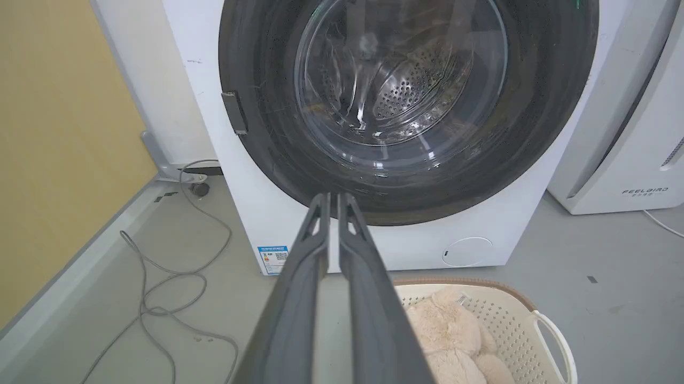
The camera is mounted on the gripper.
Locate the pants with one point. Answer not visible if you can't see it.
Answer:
not visible
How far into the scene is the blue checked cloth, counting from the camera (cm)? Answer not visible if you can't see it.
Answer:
not visible
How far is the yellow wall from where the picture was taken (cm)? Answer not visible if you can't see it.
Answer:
Estimated at 68.4 cm.
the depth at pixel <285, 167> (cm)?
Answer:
Estimated at 43.4 cm.
